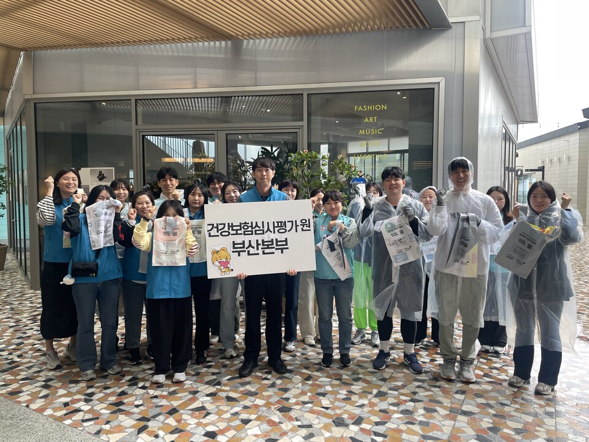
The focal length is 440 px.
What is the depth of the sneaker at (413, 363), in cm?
381.5
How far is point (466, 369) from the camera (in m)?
3.558
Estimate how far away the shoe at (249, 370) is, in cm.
385.3
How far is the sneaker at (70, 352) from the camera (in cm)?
401.0
